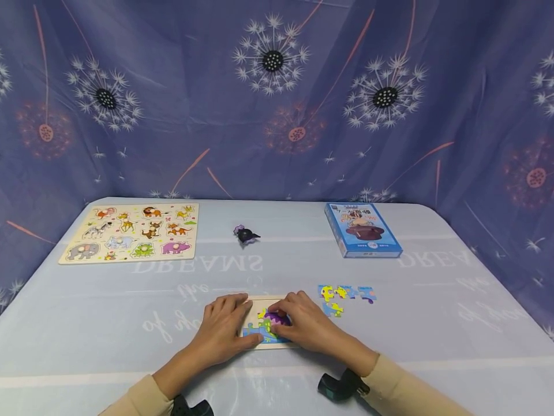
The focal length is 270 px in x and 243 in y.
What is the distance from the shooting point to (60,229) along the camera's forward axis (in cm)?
60.1

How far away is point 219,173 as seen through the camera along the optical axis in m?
0.71

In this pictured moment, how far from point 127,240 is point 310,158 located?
0.51 metres

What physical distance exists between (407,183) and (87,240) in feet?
2.89

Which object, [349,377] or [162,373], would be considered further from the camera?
[349,377]

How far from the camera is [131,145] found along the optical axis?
2.061 ft

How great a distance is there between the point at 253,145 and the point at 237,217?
0.22 metres

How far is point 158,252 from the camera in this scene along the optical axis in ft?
1.93

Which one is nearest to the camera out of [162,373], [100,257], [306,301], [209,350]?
[162,373]

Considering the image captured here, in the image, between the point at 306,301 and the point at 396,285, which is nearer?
the point at 306,301

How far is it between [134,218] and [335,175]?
0.56 m

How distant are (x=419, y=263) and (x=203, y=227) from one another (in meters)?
0.52

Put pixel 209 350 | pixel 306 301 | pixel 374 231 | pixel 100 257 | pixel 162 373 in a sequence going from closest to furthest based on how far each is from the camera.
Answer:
pixel 162 373
pixel 209 350
pixel 306 301
pixel 100 257
pixel 374 231

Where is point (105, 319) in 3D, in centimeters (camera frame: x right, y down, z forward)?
(-30.8, 22.4, 44.8)

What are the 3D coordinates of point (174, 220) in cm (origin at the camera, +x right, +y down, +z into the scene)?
(-27.3, 3.7, 68.2)

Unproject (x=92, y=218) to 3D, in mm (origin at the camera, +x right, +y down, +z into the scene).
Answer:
(-481, 31, 643)

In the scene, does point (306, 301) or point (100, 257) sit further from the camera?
point (100, 257)

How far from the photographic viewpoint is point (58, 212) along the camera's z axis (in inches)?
23.53

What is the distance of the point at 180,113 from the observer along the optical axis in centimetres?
56.7

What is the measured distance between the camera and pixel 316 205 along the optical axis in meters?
0.83

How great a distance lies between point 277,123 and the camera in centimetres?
62.0

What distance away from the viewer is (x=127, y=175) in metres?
0.71

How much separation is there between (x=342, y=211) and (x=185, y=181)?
1.445 feet
